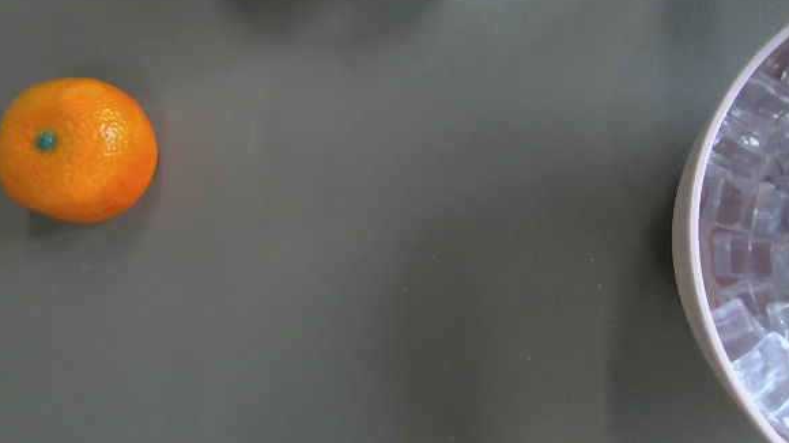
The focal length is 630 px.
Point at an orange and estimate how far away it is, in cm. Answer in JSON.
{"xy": [76, 151], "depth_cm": 28.6}
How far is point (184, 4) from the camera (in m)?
0.352
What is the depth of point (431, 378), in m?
0.310
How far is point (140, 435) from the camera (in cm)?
31.7
